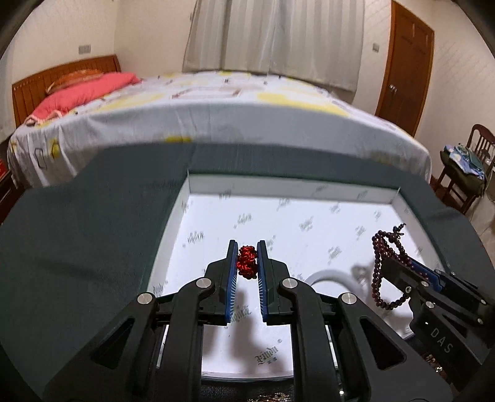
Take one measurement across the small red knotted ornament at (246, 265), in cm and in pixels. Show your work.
Physical size ≈ 2.1 cm
Edges: (246, 245), (247, 279)
Apparent size = √((247 − 246)² + (279 − 245)²) = 34 px
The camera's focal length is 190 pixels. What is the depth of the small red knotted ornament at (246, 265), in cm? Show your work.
Depth = focal length × physical size ÷ apparent size = 190 × 2.1 ÷ 34 = 11.7 cm
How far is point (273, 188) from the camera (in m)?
0.240
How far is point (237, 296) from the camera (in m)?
0.147
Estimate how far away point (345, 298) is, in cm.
6.1
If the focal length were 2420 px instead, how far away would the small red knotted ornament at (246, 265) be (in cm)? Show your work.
Depth = focal length × physical size ÷ apparent size = 2420 × 2.1 ÷ 34 = 149.5 cm
